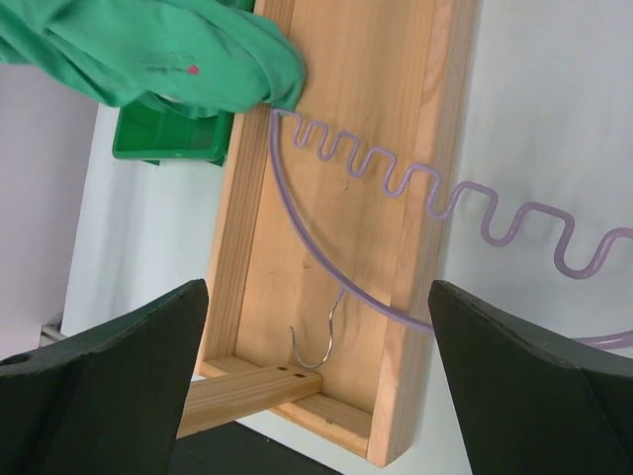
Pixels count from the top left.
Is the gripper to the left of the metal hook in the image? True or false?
false

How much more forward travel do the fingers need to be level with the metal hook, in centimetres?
6.5

